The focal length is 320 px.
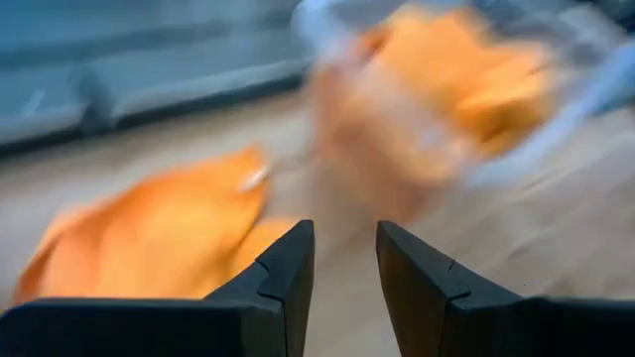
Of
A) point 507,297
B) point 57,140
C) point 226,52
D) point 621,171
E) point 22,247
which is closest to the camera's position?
point 507,297

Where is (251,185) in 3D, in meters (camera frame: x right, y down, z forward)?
(-0.063, 0.004, 0.299)

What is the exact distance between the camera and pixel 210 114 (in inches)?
13.47

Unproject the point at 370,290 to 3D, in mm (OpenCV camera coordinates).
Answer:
(44, 94, 279)

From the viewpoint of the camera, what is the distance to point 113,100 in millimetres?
315

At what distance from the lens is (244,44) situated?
0.407 meters

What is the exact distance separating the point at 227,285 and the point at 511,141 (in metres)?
0.261

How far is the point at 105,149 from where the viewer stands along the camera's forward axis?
0.970 feet

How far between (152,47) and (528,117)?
0.392 m

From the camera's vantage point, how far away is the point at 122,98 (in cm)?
32.0

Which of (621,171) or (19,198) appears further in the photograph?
(621,171)

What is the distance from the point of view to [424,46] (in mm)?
252

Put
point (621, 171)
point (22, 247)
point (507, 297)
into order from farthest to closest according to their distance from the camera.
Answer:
point (621, 171) > point (22, 247) > point (507, 297)

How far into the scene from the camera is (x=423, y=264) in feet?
0.237

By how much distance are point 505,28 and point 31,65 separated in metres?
0.679

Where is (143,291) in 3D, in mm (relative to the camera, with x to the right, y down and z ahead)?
(-120, 75, 217)

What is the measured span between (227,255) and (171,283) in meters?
0.046

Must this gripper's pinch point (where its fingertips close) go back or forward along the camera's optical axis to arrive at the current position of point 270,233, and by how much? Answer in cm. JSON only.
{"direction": "forward", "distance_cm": 16.5}

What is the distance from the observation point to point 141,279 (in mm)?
223

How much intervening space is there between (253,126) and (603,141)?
1.652ft

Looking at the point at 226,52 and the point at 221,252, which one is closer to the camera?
the point at 221,252

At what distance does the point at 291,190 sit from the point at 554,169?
346 mm

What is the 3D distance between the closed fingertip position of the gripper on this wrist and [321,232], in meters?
0.190

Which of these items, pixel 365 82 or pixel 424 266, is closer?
pixel 424 266

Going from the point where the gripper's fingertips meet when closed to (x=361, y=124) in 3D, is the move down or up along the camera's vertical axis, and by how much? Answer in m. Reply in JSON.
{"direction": "up", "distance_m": 0.063}

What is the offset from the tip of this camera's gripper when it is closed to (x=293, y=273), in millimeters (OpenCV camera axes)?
(-16, 0, -42)

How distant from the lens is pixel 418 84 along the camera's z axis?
0.227 meters
